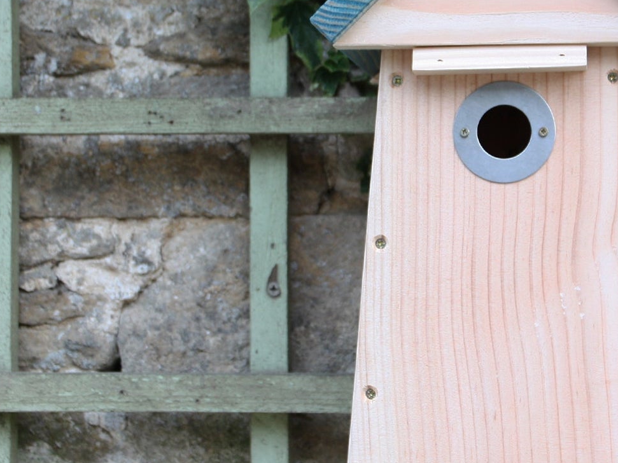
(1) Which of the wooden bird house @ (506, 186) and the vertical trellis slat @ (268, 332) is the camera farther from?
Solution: The vertical trellis slat sits farther back.
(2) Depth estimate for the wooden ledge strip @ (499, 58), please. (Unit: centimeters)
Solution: The depth is 87.6 centimeters.
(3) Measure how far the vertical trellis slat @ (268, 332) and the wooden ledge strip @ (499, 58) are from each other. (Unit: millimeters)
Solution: Estimated: 326 millimeters.
